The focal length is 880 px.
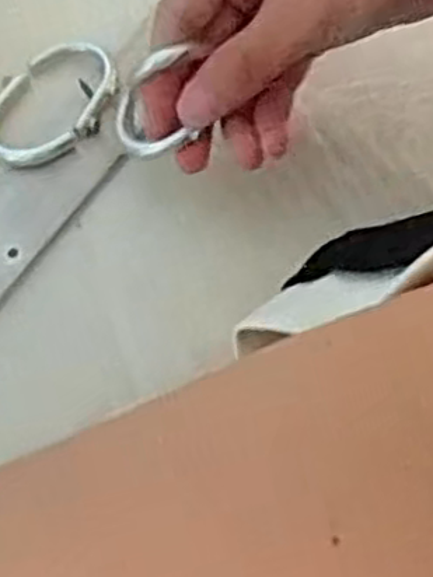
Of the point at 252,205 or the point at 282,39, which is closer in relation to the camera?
the point at 282,39

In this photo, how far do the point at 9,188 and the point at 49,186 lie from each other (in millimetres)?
16

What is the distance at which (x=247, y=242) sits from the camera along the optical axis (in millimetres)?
346

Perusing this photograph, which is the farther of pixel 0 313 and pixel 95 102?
pixel 95 102

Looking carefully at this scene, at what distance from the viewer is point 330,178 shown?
0.358 m

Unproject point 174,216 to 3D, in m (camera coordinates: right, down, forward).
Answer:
(-0.016, -0.028, 0.346)

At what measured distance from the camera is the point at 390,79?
375mm

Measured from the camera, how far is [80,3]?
0.419 meters

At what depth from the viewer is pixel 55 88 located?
371mm

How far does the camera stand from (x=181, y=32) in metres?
0.315

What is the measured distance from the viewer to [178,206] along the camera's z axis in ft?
1.139

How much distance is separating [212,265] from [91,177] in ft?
0.191

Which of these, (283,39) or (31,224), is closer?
(283,39)

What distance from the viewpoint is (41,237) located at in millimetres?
335

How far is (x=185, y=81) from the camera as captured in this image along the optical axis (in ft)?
1.046

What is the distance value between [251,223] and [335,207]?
0.035m

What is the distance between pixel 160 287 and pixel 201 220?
3.2 cm

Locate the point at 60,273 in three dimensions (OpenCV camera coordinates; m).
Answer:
(-0.058, -0.005, 0.331)

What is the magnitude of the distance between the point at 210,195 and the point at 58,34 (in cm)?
12.8

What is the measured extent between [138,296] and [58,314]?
0.031 metres

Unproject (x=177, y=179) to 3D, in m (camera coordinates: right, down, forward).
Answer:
(-0.015, -0.042, 0.349)
